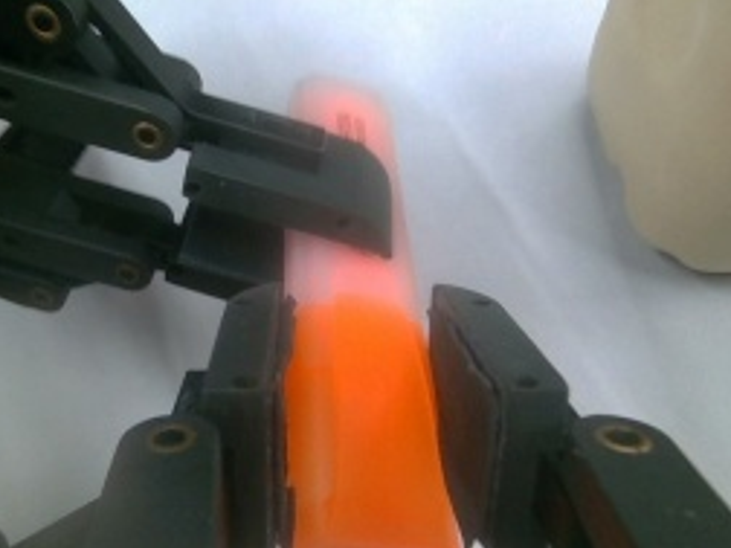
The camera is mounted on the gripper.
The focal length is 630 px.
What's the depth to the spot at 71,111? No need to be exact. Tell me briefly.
It's 103 mm away.
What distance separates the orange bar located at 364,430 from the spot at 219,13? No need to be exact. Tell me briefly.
It's about 206 mm.
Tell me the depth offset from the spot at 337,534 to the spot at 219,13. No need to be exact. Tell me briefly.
About 165 mm further away.
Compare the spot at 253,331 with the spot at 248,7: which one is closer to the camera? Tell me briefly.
The spot at 253,331 is nearer the lens.
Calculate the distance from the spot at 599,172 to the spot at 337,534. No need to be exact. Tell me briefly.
Straight line: 152 mm.
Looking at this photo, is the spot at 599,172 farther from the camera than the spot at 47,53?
Yes.
